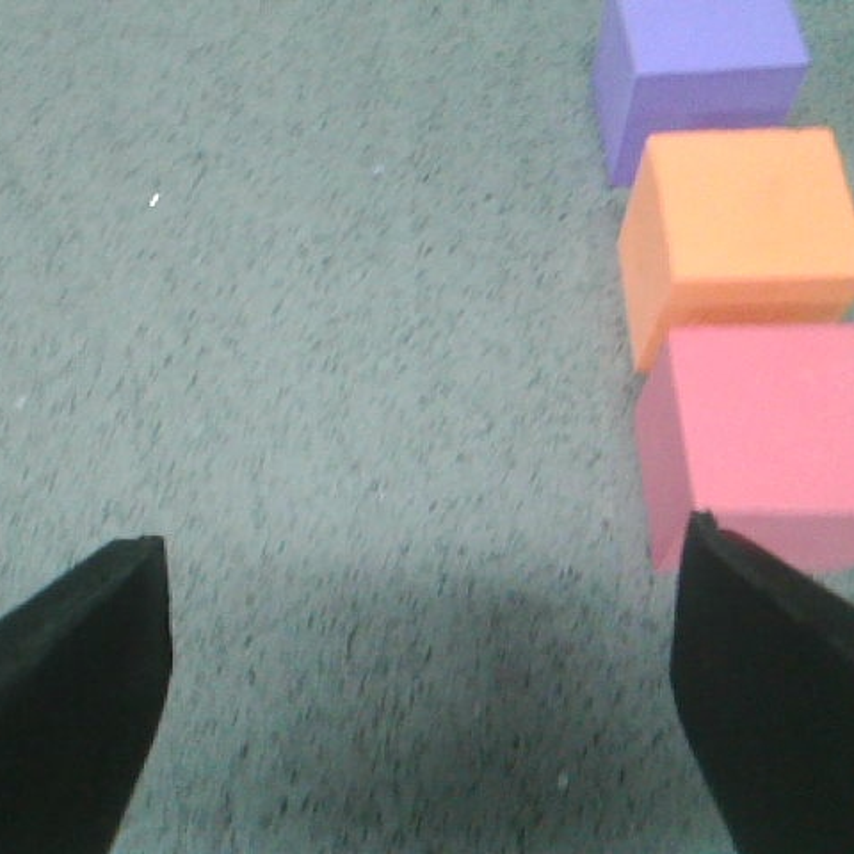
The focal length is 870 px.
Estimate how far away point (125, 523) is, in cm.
29.8
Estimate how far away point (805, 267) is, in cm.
26.1
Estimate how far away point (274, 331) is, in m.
0.332
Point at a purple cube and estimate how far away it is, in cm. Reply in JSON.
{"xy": [682, 63], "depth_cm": 30.7}
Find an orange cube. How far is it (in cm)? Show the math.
Pixel: (741, 232)
Endpoints: (619, 261), (851, 198)
Span in pixels = sqrt((851 - 619)^2 + (261 - 198)^2) = 240 px
Real span ≈ 8.0 cm
Distance from the camera = focal length * real span / span in pixels = 870 * 8.0 / 240 = 29.0 cm
